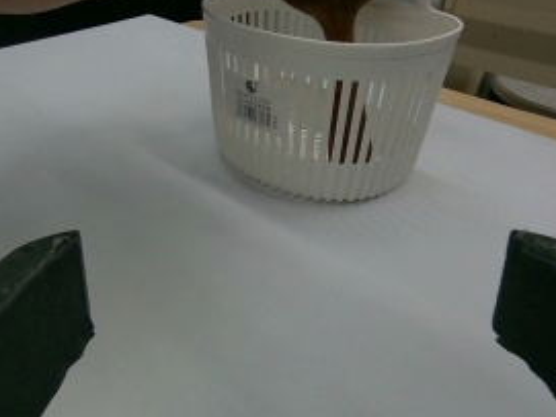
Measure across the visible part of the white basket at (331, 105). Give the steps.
True size ≈ 14.0 cm
Edge pixels: (211, 88), (438, 96)
Size in the image = √((438 − 211)² + (96 − 88)²) = 227 px
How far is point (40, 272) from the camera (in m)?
0.070
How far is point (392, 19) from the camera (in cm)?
29.5
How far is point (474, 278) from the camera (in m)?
0.236
